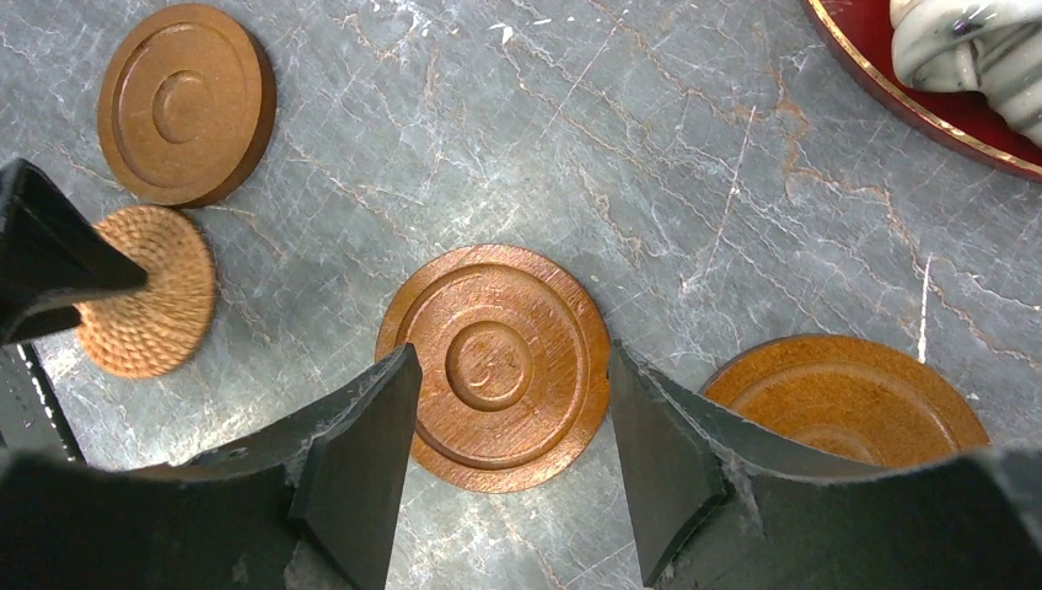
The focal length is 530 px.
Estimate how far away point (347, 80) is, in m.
0.27
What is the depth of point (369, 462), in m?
0.10
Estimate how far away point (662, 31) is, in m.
0.23
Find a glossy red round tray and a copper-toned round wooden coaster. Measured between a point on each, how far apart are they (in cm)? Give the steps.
Glossy red round tray: pixel (952, 117), depth ≈ 19.3 cm
Copper-toned round wooden coaster: pixel (497, 318), depth ≈ 23.8 cm
Offset in the image plane ≈ 18.5 cm
Depth offset = 23.8 − 19.3 = 4.5 cm
Total distance = √(offset in the image plane² + depth offset²) = √(18.5² + 4.5²) = 19.0 cm
